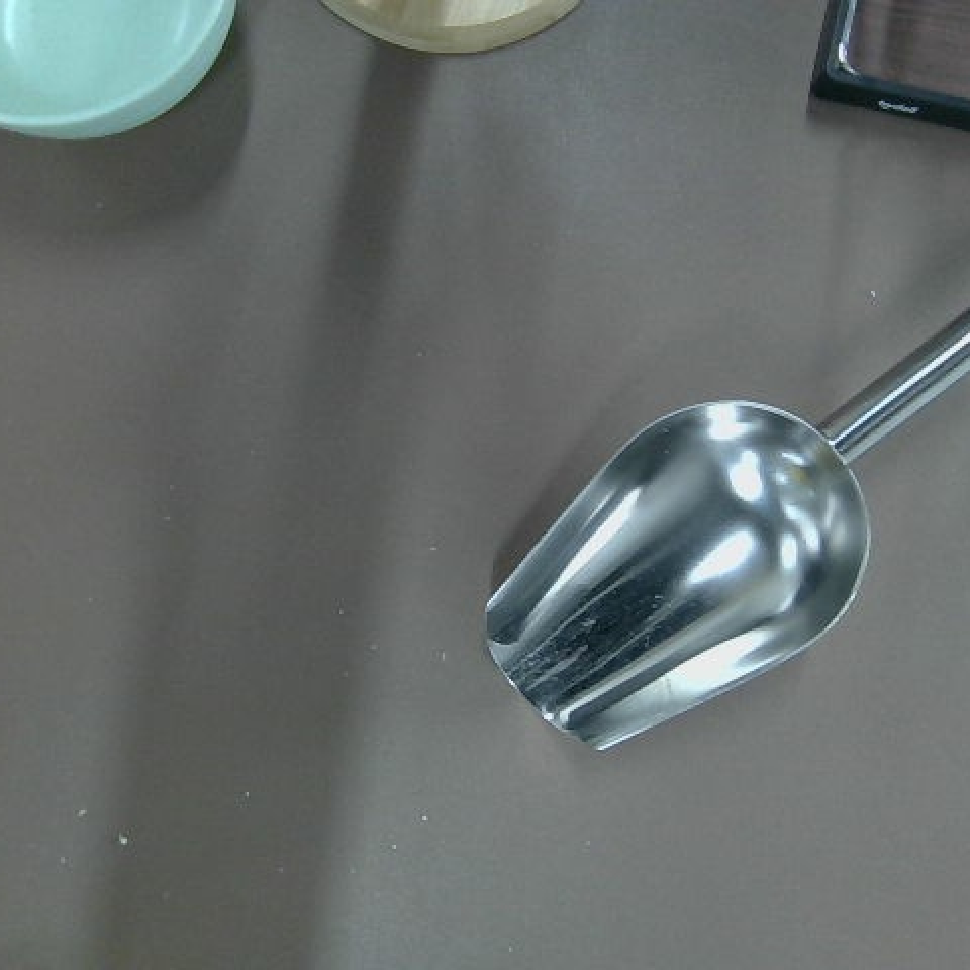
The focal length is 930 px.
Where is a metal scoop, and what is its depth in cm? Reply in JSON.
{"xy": [710, 550], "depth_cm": 34.4}
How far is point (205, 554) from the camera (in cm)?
36.7
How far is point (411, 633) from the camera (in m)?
0.367
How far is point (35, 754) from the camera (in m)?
0.364
